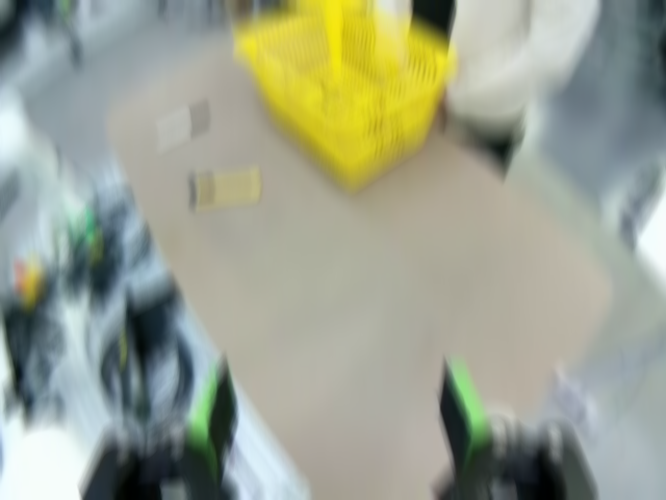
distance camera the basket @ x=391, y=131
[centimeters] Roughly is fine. 60
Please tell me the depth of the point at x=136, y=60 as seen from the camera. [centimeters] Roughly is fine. 260
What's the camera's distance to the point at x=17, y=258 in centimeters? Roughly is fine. 86
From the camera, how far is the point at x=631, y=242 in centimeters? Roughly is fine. 153
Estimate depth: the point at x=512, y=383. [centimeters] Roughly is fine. 49
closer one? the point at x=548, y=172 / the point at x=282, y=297 point at x=282, y=297
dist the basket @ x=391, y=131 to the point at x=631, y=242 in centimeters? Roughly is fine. 172
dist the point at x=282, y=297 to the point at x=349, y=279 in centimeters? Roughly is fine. 11
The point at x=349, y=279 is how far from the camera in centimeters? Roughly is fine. 59
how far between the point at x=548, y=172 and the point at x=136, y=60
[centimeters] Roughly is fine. 318
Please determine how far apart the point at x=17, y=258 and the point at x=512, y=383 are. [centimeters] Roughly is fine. 128
